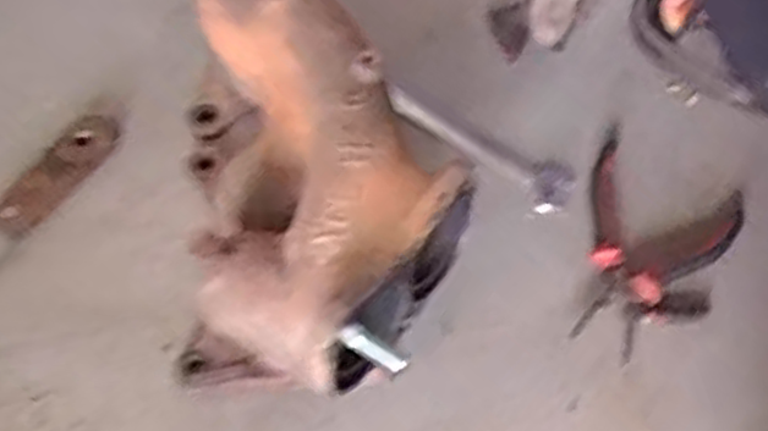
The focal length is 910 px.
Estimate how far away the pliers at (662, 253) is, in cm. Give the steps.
Edge pixels: (614, 123), (624, 363)
Physical size across the line of sight: about 16.0 cm
Apparent size = sqrt((624 - 614)^2 + (363 - 123)^2) = 240 px
Distance from the camera = focal length * physical size / apparent size = 910 * 16.0 / 240 = 60.7 cm
